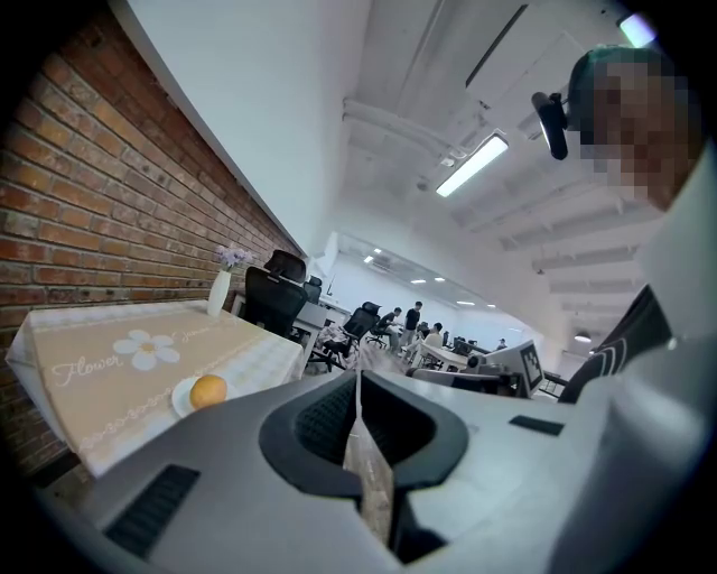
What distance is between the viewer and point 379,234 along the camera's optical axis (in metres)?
3.231

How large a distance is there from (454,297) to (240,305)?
6.147 metres

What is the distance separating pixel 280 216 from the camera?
1.319m

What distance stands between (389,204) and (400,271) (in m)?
2.621

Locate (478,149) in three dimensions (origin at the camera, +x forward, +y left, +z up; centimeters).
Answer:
(121.1, -122.9, 140.4)

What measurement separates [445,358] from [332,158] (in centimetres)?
306.2

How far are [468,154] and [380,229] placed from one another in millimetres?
2086

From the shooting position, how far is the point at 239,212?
0.953m

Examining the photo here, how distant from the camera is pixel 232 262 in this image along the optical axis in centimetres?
63.9

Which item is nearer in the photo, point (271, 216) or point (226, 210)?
point (226, 210)

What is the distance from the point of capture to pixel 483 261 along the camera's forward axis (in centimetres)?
357.5

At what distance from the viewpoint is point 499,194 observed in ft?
6.806

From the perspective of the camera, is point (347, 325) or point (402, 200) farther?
point (402, 200)

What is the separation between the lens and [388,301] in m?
5.408

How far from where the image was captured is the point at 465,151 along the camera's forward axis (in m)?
1.270

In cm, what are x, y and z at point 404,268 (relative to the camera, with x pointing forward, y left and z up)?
(544.6, -155.2, 62.8)

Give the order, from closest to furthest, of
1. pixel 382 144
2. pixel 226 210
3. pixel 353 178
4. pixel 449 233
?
pixel 226 210, pixel 382 144, pixel 353 178, pixel 449 233
